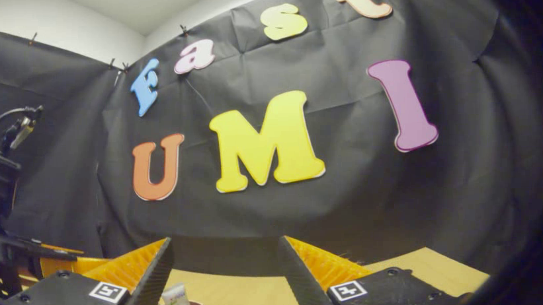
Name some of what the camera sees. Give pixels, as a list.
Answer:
- white toothpaste tube (177, 301)

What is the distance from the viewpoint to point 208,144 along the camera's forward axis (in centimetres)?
72.7

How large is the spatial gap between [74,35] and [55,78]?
77.0 cm

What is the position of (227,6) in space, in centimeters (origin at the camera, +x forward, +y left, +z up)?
(135.1, 28.9, 139.3)

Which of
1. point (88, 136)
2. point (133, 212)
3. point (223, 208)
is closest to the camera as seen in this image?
point (223, 208)

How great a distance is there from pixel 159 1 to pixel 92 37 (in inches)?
31.81

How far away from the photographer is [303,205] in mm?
552

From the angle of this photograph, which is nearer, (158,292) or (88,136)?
(158,292)

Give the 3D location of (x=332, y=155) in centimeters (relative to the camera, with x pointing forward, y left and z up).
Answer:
(56.2, -16.7, -1.0)

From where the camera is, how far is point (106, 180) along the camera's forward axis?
83.2 centimetres

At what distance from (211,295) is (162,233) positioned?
354 millimetres

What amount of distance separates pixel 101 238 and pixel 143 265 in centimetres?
112.5

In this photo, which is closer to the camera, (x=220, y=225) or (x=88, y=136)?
(x=220, y=225)

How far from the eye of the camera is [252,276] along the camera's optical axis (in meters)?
0.558

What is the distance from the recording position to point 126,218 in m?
0.747

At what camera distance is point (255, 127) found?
26.66 inches

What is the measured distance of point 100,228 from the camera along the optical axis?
774 mm

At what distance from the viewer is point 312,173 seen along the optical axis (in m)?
0.570
